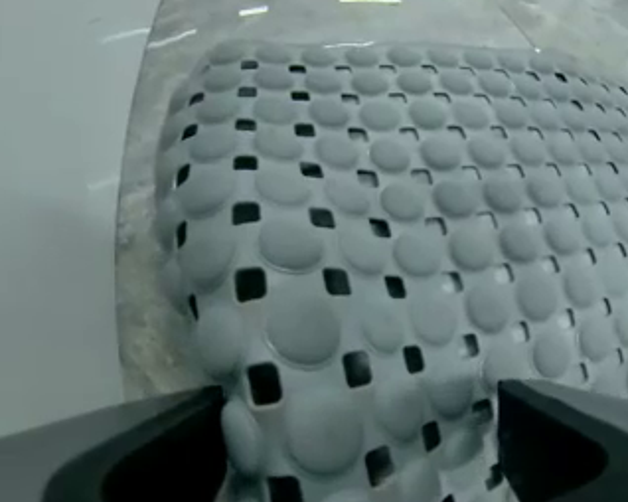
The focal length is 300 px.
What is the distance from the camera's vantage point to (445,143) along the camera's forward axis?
149 mm

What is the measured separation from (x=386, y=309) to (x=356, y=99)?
0.119 m

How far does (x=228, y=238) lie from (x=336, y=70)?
0.408 feet

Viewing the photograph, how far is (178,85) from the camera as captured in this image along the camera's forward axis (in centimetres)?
18.0

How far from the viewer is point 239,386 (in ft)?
0.338

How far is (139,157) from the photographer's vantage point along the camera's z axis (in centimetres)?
16.2

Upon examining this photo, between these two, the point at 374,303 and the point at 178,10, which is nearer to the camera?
the point at 374,303

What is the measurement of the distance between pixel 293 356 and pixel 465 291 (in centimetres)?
8.1

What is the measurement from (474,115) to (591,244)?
103 mm

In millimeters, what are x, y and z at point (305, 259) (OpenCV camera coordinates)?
(-4, 3, 117)

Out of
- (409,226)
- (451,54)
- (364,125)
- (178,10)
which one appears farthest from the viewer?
(178,10)

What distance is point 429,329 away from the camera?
0.375 ft

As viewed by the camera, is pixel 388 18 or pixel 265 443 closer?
pixel 265 443

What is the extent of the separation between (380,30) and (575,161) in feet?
0.550

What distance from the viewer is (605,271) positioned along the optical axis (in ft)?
0.386

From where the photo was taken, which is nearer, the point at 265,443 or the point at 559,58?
the point at 265,443

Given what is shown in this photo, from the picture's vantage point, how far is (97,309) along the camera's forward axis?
0.438 ft

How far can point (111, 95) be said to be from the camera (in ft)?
0.597

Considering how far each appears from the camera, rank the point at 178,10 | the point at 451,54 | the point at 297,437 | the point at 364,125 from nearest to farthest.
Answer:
the point at 297,437
the point at 364,125
the point at 451,54
the point at 178,10

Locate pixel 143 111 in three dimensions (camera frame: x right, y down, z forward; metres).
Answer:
(-0.112, -0.088, 0.175)

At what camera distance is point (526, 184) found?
138 millimetres

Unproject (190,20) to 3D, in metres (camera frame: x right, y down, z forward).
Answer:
(-0.109, -0.189, 0.209)

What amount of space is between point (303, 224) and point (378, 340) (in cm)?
5.5
